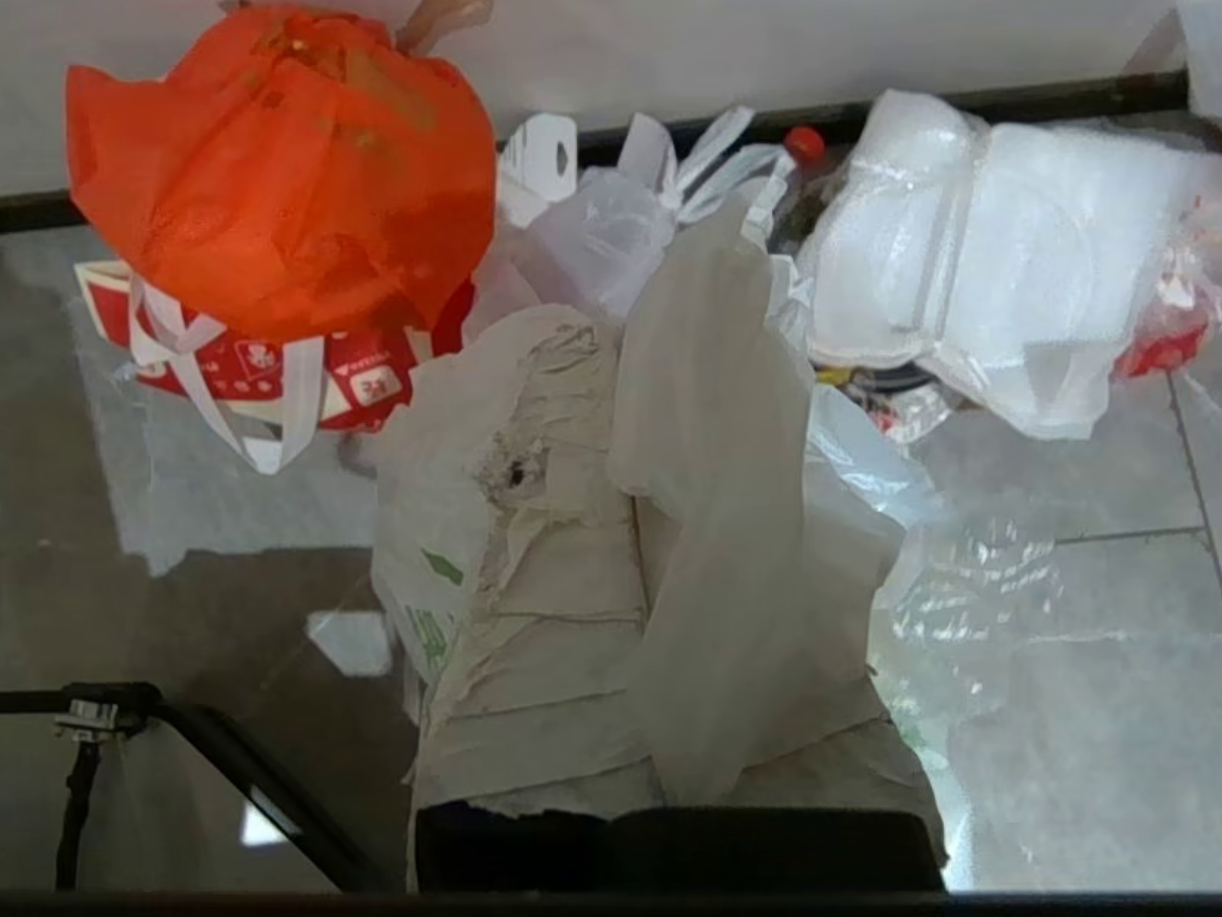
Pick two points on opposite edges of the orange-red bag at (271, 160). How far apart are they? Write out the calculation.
Real span ~ 23.7 cm
Opposite edges: (71, 179), (493, 141)
Apparent span = sqrt((493 - 71)**2 + (179 - 141)**2) = 424 px
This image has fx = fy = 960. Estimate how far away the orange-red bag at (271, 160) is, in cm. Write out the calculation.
Depth = focal length * real span / apparent span = 960 * 23.7 / 424 = 53.7 cm
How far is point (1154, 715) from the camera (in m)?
0.708
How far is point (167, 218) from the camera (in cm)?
50.6
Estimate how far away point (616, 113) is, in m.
0.766
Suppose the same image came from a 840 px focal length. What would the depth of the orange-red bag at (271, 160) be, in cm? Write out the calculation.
Depth = focal length * real span / apparent span = 840 * 23.7 / 424 = 47.0 cm
